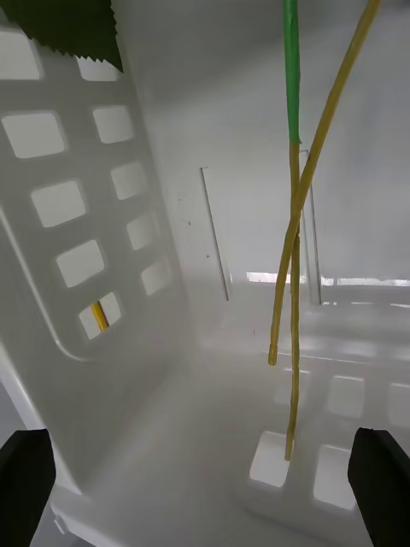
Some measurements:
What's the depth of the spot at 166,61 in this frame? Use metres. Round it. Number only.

0.15

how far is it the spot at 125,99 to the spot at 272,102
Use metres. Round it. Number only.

0.07

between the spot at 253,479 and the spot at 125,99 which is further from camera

spot at 125,99

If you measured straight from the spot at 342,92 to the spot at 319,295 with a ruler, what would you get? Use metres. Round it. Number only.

0.09

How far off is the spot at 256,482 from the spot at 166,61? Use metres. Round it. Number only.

0.18

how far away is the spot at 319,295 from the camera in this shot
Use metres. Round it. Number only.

0.17

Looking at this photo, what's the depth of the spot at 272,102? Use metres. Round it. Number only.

0.14

